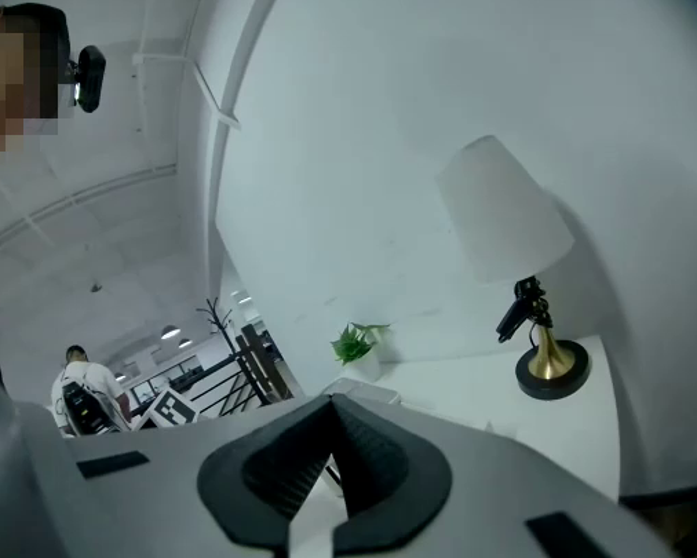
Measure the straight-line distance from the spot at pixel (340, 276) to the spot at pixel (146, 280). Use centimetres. 498.4 cm
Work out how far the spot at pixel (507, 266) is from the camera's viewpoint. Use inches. 8.9 in
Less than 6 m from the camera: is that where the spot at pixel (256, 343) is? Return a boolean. true
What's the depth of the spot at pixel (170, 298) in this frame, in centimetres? 427.7 cm
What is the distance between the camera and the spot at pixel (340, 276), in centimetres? 71.7 cm
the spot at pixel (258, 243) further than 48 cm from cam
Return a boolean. true
